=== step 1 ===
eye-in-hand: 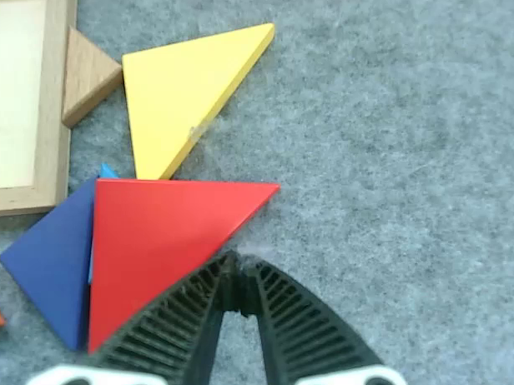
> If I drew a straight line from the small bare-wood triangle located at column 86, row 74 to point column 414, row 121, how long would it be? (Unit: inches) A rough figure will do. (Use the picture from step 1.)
approx. 6 inches
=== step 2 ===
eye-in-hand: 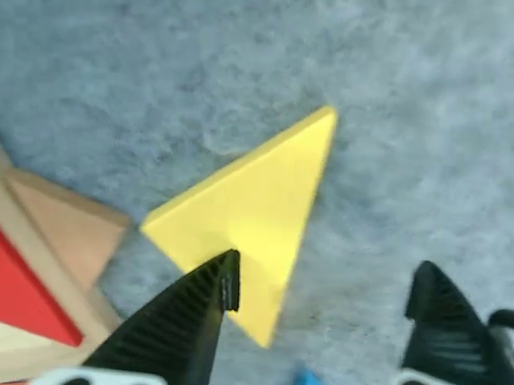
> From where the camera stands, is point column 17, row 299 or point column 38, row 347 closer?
point column 17, row 299
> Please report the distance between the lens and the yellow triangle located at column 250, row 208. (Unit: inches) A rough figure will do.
approx. 4 inches
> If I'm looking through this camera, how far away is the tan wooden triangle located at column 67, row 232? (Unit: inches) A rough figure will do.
approx. 5 inches
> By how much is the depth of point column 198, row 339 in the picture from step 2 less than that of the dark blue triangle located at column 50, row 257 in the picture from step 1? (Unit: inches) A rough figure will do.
2 inches
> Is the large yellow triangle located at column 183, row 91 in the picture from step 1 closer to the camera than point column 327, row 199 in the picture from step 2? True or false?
false
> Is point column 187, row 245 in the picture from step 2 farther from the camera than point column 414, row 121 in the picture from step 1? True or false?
false
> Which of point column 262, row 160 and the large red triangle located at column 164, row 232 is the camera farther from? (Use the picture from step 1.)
point column 262, row 160
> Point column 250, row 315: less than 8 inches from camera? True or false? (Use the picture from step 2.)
true
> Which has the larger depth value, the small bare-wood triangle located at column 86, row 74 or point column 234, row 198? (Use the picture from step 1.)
the small bare-wood triangle located at column 86, row 74
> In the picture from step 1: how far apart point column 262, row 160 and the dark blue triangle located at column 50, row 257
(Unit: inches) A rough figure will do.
approx. 3 inches
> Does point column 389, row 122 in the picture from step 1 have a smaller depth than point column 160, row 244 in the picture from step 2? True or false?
false
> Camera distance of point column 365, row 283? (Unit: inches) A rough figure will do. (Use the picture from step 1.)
approx. 6 inches
